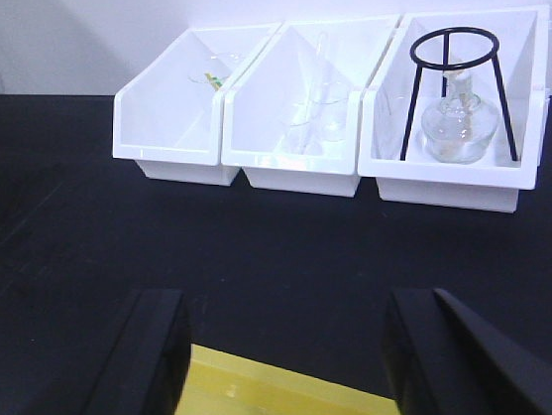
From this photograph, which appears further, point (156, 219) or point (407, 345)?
point (156, 219)

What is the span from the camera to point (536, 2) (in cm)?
52.1

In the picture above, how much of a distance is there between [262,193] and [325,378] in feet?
0.812

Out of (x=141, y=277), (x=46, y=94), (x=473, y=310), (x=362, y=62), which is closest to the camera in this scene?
(x=473, y=310)

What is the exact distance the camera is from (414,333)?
0.095 m

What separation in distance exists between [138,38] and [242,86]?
30.9cm

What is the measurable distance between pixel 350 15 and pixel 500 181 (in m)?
0.306

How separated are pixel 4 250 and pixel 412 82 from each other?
52.4 cm

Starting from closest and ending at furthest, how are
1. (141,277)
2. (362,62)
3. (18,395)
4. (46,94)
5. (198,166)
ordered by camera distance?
(18,395) → (141,277) → (198,166) → (362,62) → (46,94)

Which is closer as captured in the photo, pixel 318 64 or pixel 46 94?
pixel 318 64

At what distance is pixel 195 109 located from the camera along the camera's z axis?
0.712 meters

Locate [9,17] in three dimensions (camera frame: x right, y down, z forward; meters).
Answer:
(-0.454, -0.324, 0.836)

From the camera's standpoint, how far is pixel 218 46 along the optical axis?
702 millimetres

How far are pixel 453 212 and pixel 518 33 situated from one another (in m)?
0.222

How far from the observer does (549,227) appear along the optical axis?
0.445 meters

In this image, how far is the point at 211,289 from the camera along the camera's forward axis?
48.5 cm

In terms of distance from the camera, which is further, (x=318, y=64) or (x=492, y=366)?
(x=318, y=64)

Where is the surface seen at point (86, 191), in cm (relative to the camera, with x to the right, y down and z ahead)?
(-25.6, -2.2, 66.7)

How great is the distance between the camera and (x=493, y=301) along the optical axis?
0.405 m

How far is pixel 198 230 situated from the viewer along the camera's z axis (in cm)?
55.3

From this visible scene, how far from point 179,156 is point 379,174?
0.233 metres

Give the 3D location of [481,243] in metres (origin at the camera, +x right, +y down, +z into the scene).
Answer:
(0.188, 0.033, 0.449)

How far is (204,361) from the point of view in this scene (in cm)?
39.0
